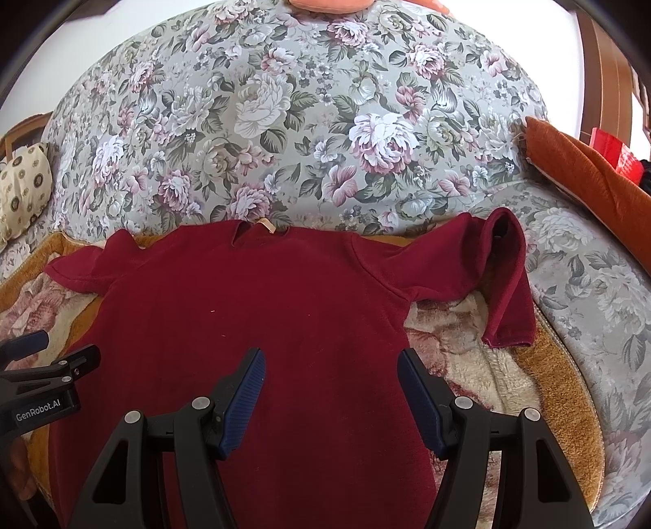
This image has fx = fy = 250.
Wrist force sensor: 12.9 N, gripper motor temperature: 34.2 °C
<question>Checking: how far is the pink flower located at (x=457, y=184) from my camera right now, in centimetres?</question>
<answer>Approximately 37.1 cm.</answer>
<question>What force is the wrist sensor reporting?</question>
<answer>The wrist sensor is reporting 12.9 N.</answer>
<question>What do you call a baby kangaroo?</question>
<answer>A joey</answer>
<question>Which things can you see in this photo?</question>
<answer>A dark red top, a plush blanket, a floral sofa, orange cushions, a spotted cushion and black gripper jaws.</answer>
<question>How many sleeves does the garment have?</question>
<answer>It has two sleeves.</answer>
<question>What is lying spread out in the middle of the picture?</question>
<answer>A dark red shirt</answer>
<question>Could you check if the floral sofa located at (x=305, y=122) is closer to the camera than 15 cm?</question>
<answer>No</answer>
